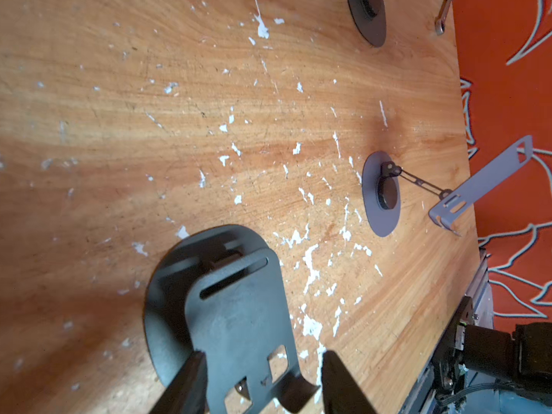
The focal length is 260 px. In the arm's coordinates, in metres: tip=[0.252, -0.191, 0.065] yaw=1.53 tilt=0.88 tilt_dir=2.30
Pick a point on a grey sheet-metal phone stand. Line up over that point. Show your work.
Grey sheet-metal phone stand: at (215, 297)
Spot straight below the gripper: (220, 341)
Error right in the picture ≈ -0.004 m
Error up in the picture ≈ 0.018 m
Picture right, in the arm's axes = (cos(yaw), sin(yaw)) = (cos(1.53), sin(1.53)) = (0.041, 0.999)
Picture up, in the arm's axes = (-sin(yaw), cos(yaw)) = (-0.999, 0.041)
Move = error right · picture right + error up · picture up = -0.004 · (0.041, 0.999) + 0.018 · (-0.999, 0.041) = (-0.018, -0.003) m
Target = tip + move = (0.252, -0.191) + (-0.018, -0.003) = (0.234, -0.194) m
Length of the move = √((-0.018)² + (-0.003)²) = 0.018 m
Lined up already (within 0.02 m)? 0.018 < 0.02, so yes
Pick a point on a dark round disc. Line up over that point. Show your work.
Dark round disc: at (384, 214)
Spot straight below the gripper: (220, 341)
Error right in the picture ≈ 0.208 m
Error up in the picture ≈ 0.071 m
Picture right, in the arm's axes = (cos(yaw), sin(yaw)) = (cos(1.53), sin(1.53)) = (0.041, 0.999)
Picture up, in the arm's axes = (-sin(yaw), cos(yaw)) = (-0.999, 0.041)
Move = error right · picture right + error up · picture up = 0.208 · (0.041, 0.999) + 0.071 · (-0.999, 0.041) = (-0.062, 0.211) m
Target = tip + move = (0.252, -0.191) + (-0.062, 0.211) = (0.190, 0.020) m
Length of the move = √((-0.062)² + 0.211²) = 0.220 m
Lined up already (within 0.02 m)? 0.220 ≥ 0.02, so no
